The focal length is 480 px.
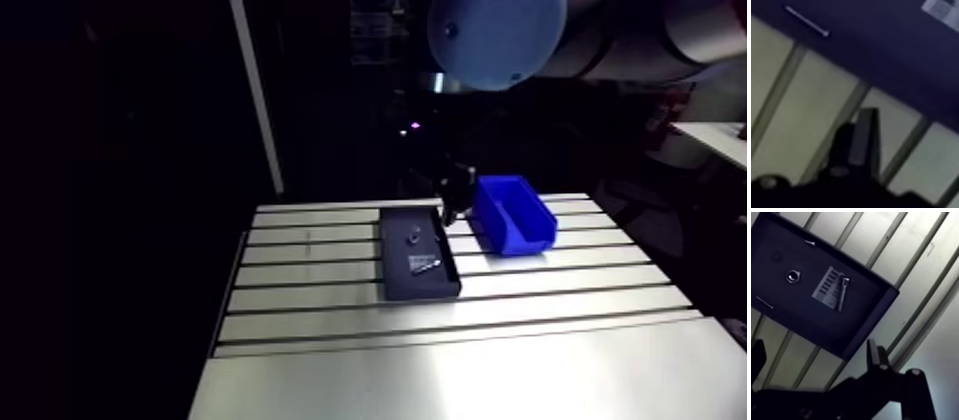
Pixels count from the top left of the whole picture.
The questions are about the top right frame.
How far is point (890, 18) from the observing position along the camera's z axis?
11.44 inches

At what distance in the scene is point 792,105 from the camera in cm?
33.3

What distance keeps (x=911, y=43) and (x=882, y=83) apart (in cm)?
3.2

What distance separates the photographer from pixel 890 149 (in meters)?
0.34

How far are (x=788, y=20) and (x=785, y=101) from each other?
6.5 cm

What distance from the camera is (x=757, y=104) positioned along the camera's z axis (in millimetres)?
335

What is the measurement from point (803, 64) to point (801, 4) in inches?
1.75

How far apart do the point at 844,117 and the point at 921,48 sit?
3.05 inches

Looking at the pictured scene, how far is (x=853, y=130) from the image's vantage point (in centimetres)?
15.2

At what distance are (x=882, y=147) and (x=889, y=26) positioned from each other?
93 millimetres

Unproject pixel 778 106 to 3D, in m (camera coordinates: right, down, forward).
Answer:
(-0.054, 0.003, 0.335)

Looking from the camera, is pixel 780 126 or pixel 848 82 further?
pixel 780 126

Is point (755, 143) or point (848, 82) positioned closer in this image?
point (848, 82)

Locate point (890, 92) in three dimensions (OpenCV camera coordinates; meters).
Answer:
(0.021, -0.007, 0.288)

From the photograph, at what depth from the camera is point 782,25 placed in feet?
0.93

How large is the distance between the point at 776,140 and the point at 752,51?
0.07m

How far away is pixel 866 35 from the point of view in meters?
0.30

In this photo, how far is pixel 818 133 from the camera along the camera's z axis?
1.119ft

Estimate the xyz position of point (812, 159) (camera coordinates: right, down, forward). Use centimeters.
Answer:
(-3.2, 4.1, 35.2)

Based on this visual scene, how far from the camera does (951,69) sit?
30.2 centimetres
